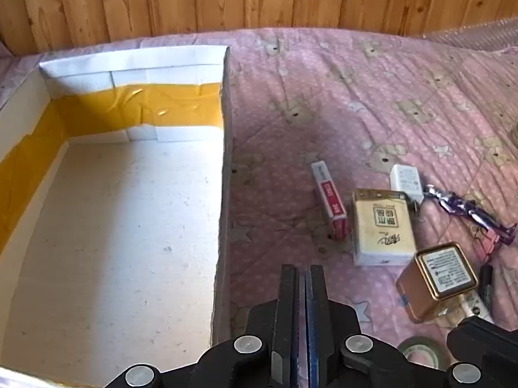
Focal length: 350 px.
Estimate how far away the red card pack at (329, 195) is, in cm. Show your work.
True span ≈ 7.9 cm
Edge pixels: (319, 160), (343, 239)
Apparent span = √((343 - 319)² + (239 - 160)²) = 83 px
Depth = focal length · true span / apparent span = 350 · 7.9 / 83 = 33.3 cm
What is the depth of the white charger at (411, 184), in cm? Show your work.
True span ≈ 4.7 cm
Edge pixels: (391, 167), (424, 196)
Apparent span = √((424 - 391)² + (196 - 167)²) = 44 px
Depth = focal length · true span / apparent span = 350 · 4.7 / 44 = 37.4 cm
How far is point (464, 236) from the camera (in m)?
0.331
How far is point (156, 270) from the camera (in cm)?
28.3
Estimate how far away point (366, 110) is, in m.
0.459
